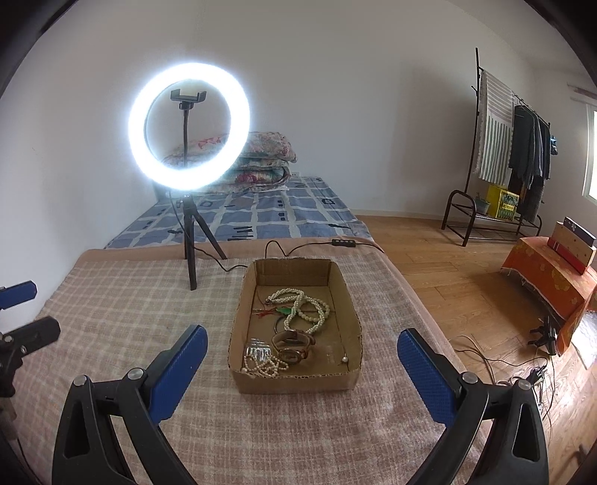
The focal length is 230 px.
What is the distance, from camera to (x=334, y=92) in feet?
4.272

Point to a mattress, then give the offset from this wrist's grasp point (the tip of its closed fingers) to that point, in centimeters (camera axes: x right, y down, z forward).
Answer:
(242, 216), offset (-22.8, -20.6, 74.7)

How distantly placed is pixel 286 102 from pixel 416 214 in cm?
144.2

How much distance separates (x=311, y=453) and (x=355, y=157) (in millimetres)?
1751

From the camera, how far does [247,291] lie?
399mm

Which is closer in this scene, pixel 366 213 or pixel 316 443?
pixel 316 443

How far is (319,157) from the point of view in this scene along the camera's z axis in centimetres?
156.2

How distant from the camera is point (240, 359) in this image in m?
0.298

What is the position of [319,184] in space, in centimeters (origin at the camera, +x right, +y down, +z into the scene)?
(11.7, -47.1, 138.7)

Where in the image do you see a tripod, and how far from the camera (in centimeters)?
(188,238), 45.2 centimeters

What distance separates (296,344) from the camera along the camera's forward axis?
0.347 metres

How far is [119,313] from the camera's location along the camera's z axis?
14.28 inches

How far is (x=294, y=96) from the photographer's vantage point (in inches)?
51.38

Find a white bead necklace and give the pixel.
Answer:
[306,306]

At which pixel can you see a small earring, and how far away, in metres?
[345, 359], 0.312 metres

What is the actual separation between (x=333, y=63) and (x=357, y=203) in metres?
1.137

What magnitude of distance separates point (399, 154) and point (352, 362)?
1767 mm

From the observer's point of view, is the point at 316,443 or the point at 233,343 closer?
the point at 316,443

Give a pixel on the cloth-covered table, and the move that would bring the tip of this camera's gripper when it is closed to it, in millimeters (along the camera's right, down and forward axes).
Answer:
(112, 317), offset (-395, 84, 220)

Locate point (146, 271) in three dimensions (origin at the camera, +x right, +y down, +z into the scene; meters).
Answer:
(-0.395, 0.031, 0.496)

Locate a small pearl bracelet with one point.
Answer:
(261, 365)

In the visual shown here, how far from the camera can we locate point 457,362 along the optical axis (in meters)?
0.303

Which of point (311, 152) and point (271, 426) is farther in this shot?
point (311, 152)
